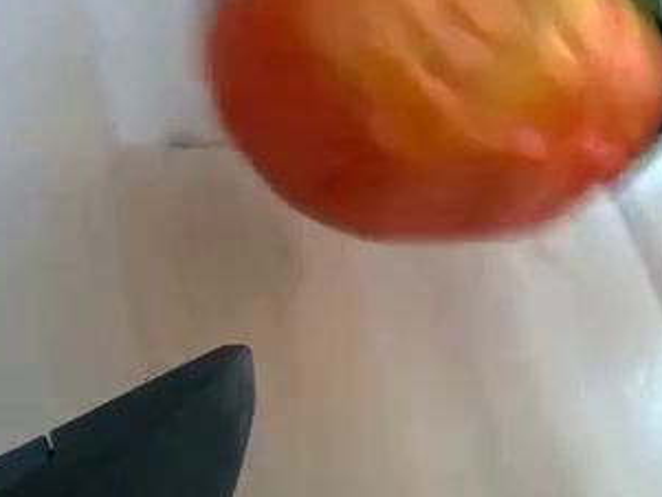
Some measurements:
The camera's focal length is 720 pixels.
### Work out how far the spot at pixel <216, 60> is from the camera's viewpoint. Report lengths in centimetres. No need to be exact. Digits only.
10

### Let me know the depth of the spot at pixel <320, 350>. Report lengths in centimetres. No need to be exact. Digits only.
15

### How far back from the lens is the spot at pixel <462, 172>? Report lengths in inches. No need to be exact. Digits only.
4

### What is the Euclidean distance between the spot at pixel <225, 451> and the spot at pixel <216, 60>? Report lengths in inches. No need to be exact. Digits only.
2

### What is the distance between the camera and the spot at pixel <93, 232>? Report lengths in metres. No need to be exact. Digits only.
0.14

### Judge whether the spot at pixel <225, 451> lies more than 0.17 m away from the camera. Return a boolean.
False

